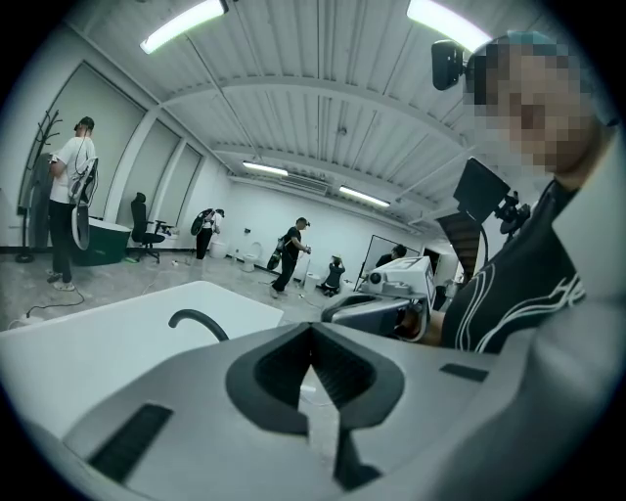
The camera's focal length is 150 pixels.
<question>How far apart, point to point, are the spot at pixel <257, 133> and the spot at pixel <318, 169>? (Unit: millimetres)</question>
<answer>1316</answer>
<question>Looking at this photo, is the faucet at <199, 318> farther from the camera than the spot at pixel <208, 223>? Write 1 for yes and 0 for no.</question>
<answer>0</answer>
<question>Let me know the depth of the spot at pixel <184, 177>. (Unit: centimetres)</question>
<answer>249.9</answer>
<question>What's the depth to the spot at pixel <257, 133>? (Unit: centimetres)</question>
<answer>216.3</answer>
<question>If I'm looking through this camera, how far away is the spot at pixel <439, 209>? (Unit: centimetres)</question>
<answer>232.0</answer>
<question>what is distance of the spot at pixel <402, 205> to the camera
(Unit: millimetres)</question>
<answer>3181</answer>
